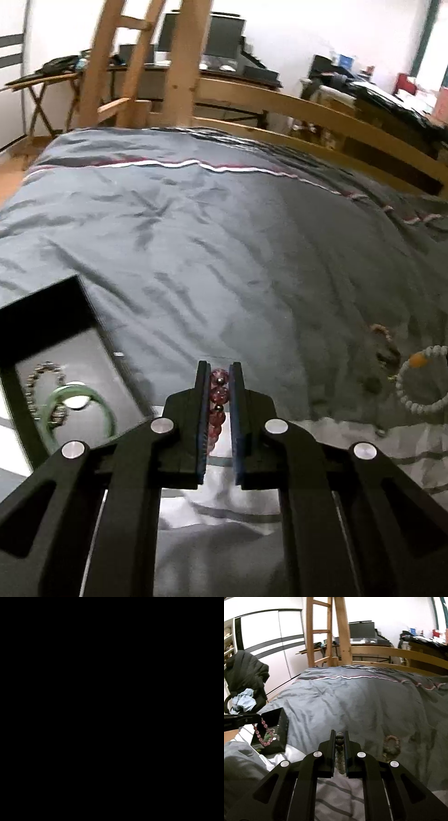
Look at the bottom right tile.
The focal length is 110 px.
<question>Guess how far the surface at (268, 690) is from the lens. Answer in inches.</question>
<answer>It's about 75.5 inches away.</answer>
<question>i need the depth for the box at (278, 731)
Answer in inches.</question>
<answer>Depth: 12.0 inches.</answer>
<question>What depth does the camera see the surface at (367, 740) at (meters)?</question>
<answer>That's 0.301 meters.</answer>
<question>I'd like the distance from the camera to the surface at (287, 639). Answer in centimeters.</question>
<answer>About 192.0 centimeters from the camera.</answer>
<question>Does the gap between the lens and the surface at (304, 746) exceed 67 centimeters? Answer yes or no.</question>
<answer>no</answer>
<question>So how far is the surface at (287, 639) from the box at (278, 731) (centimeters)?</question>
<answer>Looks like 252.4 centimeters.</answer>
